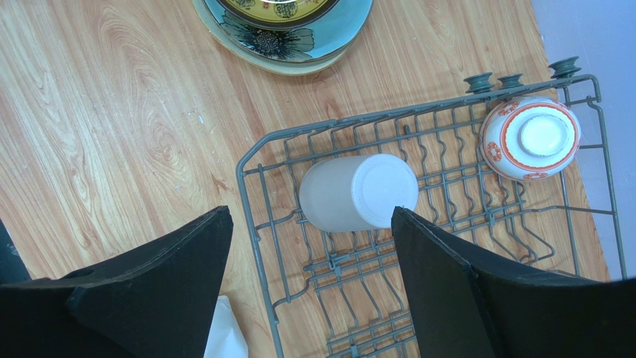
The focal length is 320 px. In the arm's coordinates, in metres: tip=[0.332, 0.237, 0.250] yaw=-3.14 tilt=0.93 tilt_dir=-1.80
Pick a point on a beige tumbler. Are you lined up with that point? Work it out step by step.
Beige tumbler: pixel (358, 192)
Where the gripper would land, going straight down: (257, 196)
Offset right in the picture: about 0.063 m
Offset up in the picture: about 0.007 m
Picture right, in the arm's axes = (cos(yaw), sin(yaw)) = (cos(-3.14), sin(-3.14)) = (-1.000, -0.002)
Picture up, in the arm's axes = (-sin(yaw), cos(yaw)) = (0.002, -1.000)
Move = offset right * picture right + offset up * picture up = 0.063 * (-1.000, -0.002) + 0.007 * (0.002, -1.000) = (-0.063, -0.007) m
Target = tip + move = (0.332, 0.237) + (-0.063, -0.007) = (0.269, 0.230) m
Distance to move = sqrt((-0.063)^2 + (-0.007)^2) = 0.063 m
Lined up (within 0.02 m)? 0.063 >= 0.02, so no
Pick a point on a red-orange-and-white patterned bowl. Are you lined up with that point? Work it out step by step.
Red-orange-and-white patterned bowl: pixel (531, 137)
Where the gripper would land, going straight down: (257, 196)
Offset right in the picture: about 0.304 m
Offset up in the picture: about 0.065 m
Picture right, in the arm's axes = (cos(yaw), sin(yaw)) = (cos(-3.14), sin(-3.14)) = (-1.000, -0.002)
Picture up, in the arm's axes = (-sin(yaw), cos(yaw)) = (0.002, -1.000)
Move = offset right * picture right + offset up * picture up = 0.304 * (-1.000, -0.002) + 0.065 * (0.002, -1.000) = (-0.304, -0.066) m
Target = tip + move = (0.332, 0.237) + (-0.304, -0.066) = (0.028, 0.171) m
Distance to move = sqrt((-0.304)^2 + (-0.066)^2) = 0.311 m
Lined up (within 0.02 m)? 0.311 >= 0.02, so no
